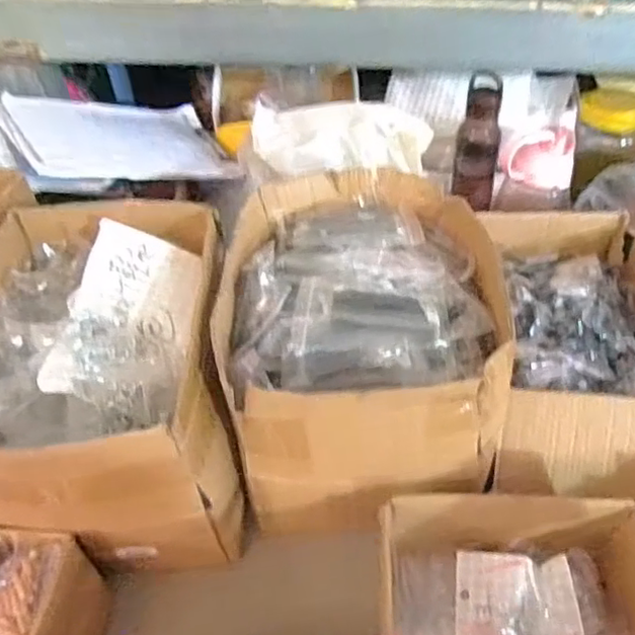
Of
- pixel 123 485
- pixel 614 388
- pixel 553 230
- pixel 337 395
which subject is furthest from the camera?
pixel 553 230

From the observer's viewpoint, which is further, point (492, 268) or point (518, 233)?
point (518, 233)

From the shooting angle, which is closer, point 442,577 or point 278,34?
point 442,577

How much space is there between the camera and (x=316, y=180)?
0.757 meters

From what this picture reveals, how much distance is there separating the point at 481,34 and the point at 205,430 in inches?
30.32

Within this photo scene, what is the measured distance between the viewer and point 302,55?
1.042 metres

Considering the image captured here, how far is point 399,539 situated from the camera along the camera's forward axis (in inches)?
21.57

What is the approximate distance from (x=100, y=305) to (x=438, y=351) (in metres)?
0.342

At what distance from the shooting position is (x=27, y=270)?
2.309ft

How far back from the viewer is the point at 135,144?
0.986 metres

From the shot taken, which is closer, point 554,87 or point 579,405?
point 579,405

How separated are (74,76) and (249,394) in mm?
1023

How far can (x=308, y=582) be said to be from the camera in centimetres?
64.8

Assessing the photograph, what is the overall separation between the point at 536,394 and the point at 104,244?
482 millimetres

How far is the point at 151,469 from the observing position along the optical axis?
586mm

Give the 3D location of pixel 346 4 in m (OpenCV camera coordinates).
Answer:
(0.046, -0.405, 0.882)

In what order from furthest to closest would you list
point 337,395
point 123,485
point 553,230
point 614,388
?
point 553,230, point 614,388, point 123,485, point 337,395

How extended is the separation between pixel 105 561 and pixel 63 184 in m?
0.502

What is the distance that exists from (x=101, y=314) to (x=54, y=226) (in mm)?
157

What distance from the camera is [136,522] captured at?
587mm

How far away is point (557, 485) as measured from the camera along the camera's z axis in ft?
2.034

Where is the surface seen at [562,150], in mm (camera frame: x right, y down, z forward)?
(361, -236, 901)

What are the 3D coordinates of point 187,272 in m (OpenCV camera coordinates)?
(-0.137, -0.041, 0.694)
